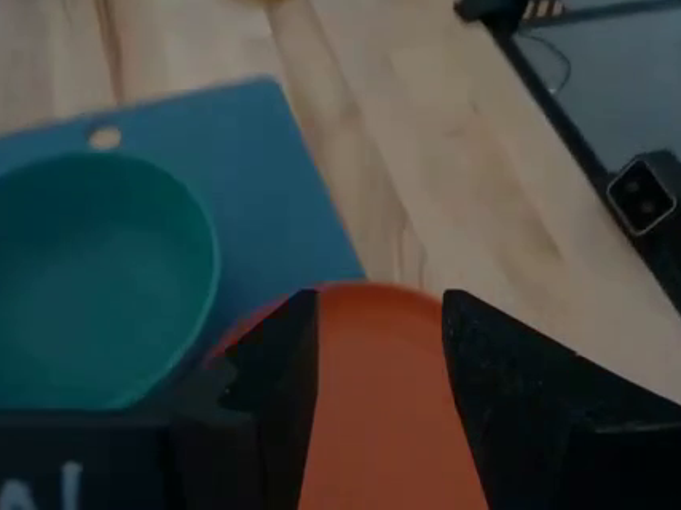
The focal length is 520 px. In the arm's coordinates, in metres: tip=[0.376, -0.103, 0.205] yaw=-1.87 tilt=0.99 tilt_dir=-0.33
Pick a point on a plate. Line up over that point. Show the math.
Plate: at (380, 416)
Going straight down, the gripper lands at: (347, 486)
Offset right in the image ≈ 0.019 m
Offset up in the image ≈ 0.035 m
Image right, in the arm's axes = (cos(yaw), sin(yaw)) = (cos(-1.87), sin(-1.87)) = (-0.295, -0.956)
Image up, in the arm's axes = (-sin(yaw), cos(yaw)) = (0.956, -0.295)
Move = offset right × image right + offset up × image up = 0.019 × (-0.295, -0.956) + 0.035 × (0.956, -0.295) = (0.028, -0.028) m
Goal = tip + move = (0.376, -0.103) + (0.028, -0.028) = (0.404, -0.131) m
Distance to move = √(0.028² + (-0.028)²) = 0.040 m
Lined up already (within 0.02 m)? 0.040 ≥ 0.02, so no
